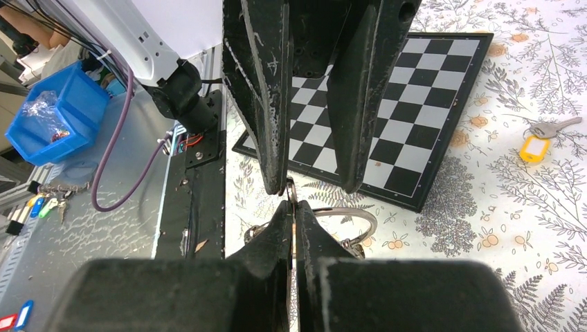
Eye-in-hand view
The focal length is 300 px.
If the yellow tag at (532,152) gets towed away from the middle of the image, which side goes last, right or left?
left

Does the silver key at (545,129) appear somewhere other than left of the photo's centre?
yes

